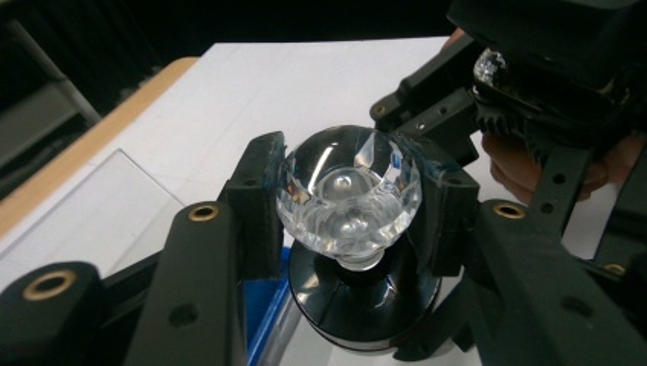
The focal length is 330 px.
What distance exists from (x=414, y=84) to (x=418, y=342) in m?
0.10

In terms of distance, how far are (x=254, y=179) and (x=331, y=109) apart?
0.940 feet

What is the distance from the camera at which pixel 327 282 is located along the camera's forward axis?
104 mm

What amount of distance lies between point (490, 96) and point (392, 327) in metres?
0.09

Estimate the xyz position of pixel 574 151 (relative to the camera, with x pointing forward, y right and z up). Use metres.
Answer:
(0.104, 0.079, 0.010)

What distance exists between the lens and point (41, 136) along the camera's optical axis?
1.56m

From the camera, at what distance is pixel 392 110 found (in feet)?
0.48

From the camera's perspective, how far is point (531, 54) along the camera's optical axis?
9.1 cm

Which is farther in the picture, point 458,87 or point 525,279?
point 458,87

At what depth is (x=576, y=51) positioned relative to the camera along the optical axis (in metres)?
0.08

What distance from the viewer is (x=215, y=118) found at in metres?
0.39

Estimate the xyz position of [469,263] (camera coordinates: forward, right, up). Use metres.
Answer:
(0.083, 0.036, -0.020)

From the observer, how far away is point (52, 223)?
182mm

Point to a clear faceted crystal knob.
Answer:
[347, 189]

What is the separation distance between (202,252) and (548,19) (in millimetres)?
96

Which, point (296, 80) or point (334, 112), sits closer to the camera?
point (334, 112)

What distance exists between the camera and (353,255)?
84 millimetres

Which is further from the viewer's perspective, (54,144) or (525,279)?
(54,144)
